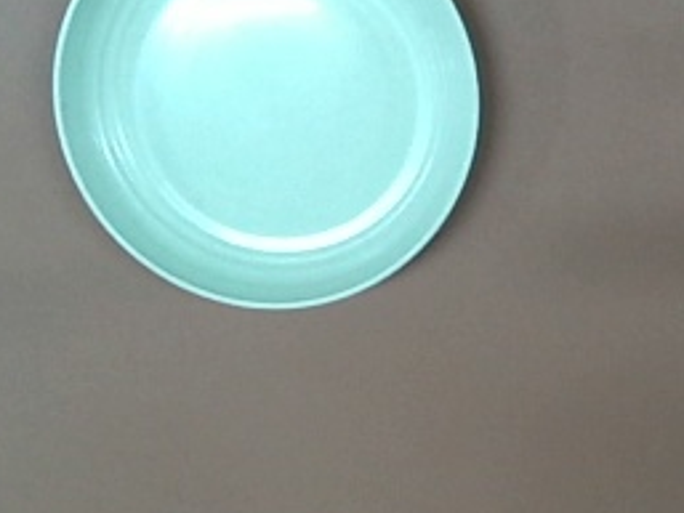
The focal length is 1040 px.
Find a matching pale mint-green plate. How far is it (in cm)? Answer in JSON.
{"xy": [267, 67], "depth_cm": 49.6}
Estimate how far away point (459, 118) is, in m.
0.487
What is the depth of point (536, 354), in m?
0.534
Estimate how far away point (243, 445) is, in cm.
54.9
